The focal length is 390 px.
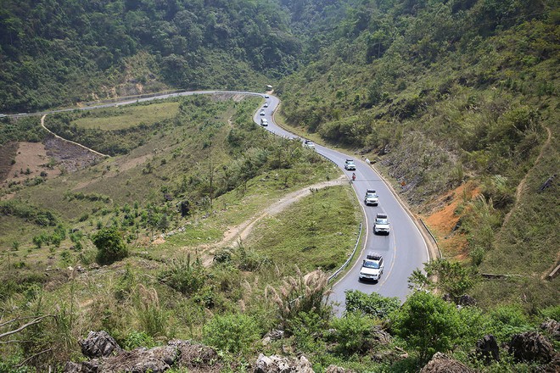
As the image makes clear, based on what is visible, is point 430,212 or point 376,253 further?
point 430,212

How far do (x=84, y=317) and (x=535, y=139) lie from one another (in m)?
33.5

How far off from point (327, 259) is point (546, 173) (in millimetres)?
15590

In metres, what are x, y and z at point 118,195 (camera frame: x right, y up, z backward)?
(-26.88, -1.48, -64.69)

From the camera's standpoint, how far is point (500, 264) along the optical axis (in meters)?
21.6

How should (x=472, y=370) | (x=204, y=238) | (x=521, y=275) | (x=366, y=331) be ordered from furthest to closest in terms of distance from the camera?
(x=204, y=238), (x=521, y=275), (x=366, y=331), (x=472, y=370)

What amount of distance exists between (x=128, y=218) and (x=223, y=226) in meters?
18.2

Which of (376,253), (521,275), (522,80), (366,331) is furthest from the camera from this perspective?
(522,80)

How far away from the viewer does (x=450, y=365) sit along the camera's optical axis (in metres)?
9.01

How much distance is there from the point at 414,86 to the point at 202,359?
6513cm

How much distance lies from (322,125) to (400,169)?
26.7m

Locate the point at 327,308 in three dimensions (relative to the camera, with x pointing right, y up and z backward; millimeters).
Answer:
(1793, -4637, -14812)

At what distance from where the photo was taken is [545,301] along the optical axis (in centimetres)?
1520

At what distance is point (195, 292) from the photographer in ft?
59.9

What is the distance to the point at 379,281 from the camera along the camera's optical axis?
24.8 metres

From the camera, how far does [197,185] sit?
178ft

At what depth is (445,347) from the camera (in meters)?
10.2

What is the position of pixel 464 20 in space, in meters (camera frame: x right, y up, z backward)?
(33.42, 30.04, -70.44)

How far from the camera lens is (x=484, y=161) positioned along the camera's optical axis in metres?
33.9

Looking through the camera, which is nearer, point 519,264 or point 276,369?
point 276,369

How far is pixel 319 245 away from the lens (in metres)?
30.1

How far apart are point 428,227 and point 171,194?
121 feet

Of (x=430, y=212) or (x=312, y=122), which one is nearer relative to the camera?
(x=430, y=212)
